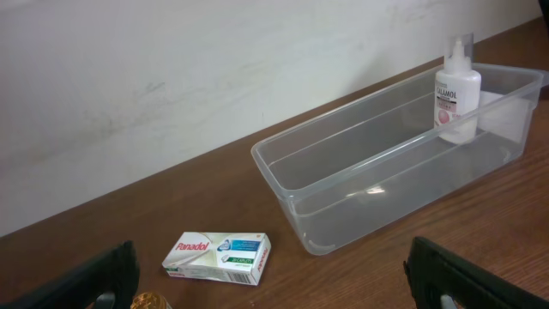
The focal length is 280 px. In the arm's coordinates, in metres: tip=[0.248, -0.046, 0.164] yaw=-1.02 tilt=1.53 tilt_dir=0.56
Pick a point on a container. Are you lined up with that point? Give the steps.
Container: at (363, 164)
Where the gripper would land if lowered straight down: below the picture
Offset right in the picture ~ 0.062 m
Offset up in the picture ~ 0.151 m
Picture right, in the arm's axes = (cos(yaw), sin(yaw)) = (cos(-1.02), sin(-1.02)) = (0.523, -0.852)
Picture up, in the arm's axes = (-sin(yaw), cos(yaw)) = (0.852, 0.523)
Move = offset right * picture right + offset up * picture up = 0.062 * (0.523, -0.852) + 0.151 * (0.852, 0.523) = (0.161, 0.026) m
Goal = tip + move = (0.248, -0.046) + (0.161, 0.026) = (0.409, -0.020) m
Length of the move = sqrt(0.161**2 + 0.026**2) = 0.163 m
Lined up (within 0.02 m)? 0.163 >= 0.02, so no
